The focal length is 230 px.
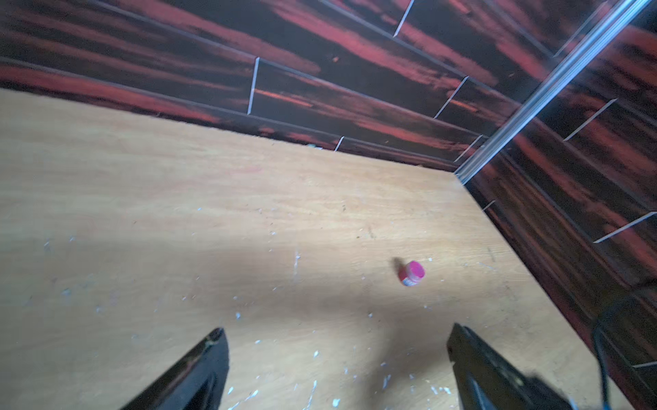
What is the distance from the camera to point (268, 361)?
0.859 ft

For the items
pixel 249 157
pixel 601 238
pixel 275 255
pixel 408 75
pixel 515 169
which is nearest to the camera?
pixel 275 255

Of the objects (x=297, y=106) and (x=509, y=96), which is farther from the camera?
(x=509, y=96)

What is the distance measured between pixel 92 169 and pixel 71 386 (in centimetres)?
24.6

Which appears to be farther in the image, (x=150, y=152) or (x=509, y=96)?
(x=509, y=96)

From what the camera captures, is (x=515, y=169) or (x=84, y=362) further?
(x=515, y=169)

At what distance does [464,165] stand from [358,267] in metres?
0.629

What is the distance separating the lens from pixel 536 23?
1.571 feet

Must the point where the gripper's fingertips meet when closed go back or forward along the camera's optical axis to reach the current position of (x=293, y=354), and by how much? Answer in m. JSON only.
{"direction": "forward", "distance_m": 0.182}

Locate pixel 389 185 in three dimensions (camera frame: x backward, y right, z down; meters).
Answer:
(-0.596, 0.136, -0.054)

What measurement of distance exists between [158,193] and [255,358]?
0.252 metres

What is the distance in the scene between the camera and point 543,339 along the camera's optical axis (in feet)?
1.582

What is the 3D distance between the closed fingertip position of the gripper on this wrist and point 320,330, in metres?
0.236

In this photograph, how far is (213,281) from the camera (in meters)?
0.289

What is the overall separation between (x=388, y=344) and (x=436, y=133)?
1.766 ft

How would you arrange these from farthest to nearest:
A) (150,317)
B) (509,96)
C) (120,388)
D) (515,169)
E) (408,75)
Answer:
1. (515,169)
2. (509,96)
3. (408,75)
4. (150,317)
5. (120,388)

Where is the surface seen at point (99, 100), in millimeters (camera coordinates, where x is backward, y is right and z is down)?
(-370, -382, -162)

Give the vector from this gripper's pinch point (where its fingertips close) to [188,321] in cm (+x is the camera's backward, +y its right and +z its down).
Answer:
(-15.8, -16.5, 6.8)

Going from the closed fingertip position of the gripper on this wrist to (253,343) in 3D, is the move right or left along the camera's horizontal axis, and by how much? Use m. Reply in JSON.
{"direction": "left", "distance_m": 0.097}

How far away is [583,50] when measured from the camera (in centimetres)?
55.6

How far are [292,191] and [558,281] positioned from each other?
2.332 ft

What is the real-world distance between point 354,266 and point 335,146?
1.025 feet

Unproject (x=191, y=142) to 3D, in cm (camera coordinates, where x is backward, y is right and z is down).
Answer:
(-40.8, -25.9, -10.8)

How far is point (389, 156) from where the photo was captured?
0.673m

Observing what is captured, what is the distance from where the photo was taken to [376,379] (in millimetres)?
298

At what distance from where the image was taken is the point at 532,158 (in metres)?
0.660

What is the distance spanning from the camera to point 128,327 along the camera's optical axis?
0.231m
